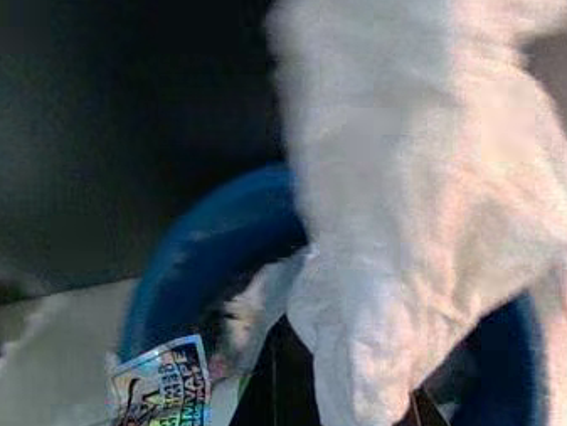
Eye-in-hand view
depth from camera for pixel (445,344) ~7.9 centimetres.
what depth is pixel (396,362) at ~7.6 centimetres.
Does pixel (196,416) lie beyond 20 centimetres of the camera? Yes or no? No.
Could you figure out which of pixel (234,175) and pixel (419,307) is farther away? Pixel (234,175).
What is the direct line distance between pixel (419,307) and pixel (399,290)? ~0.3 centimetres.
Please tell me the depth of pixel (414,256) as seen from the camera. ~7.8 centimetres.
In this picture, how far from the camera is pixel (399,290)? ~7.7 centimetres.
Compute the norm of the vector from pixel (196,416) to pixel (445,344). ~5.4 centimetres.
